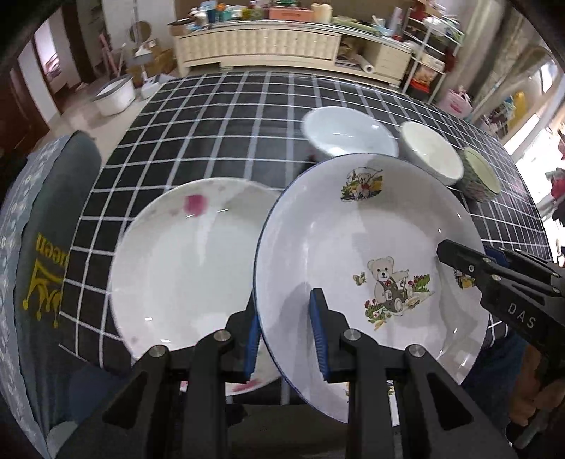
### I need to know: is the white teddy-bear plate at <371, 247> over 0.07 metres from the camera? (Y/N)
Y

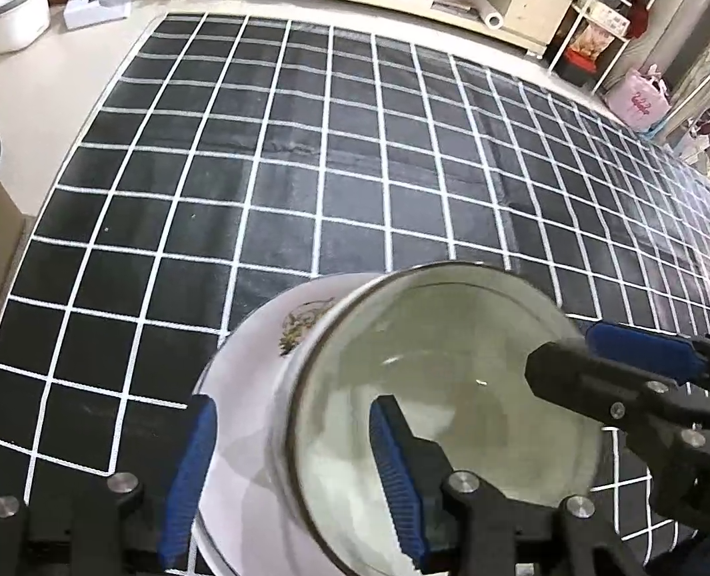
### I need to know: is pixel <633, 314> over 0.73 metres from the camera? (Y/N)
N

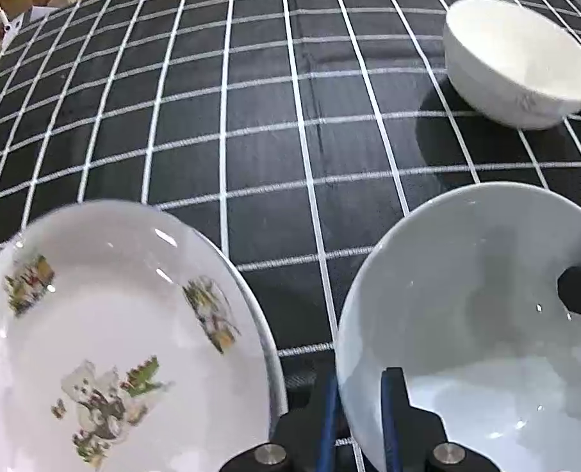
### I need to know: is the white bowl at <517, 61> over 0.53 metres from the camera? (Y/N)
N

